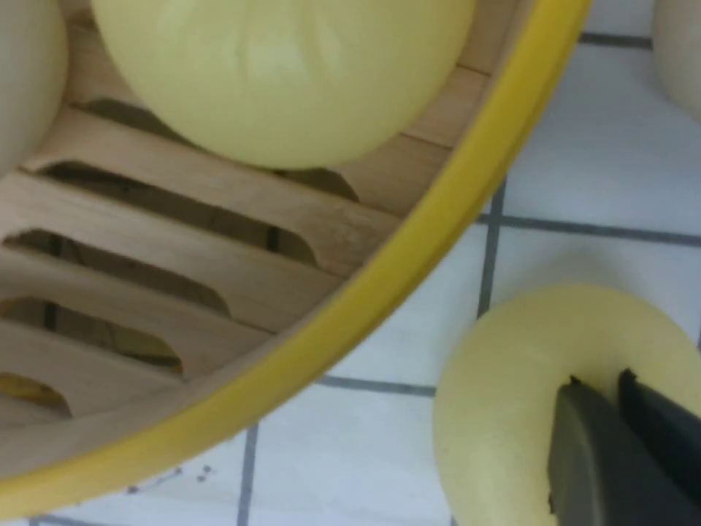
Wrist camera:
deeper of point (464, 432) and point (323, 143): point (464, 432)
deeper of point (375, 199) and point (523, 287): point (523, 287)
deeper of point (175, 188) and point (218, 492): point (218, 492)
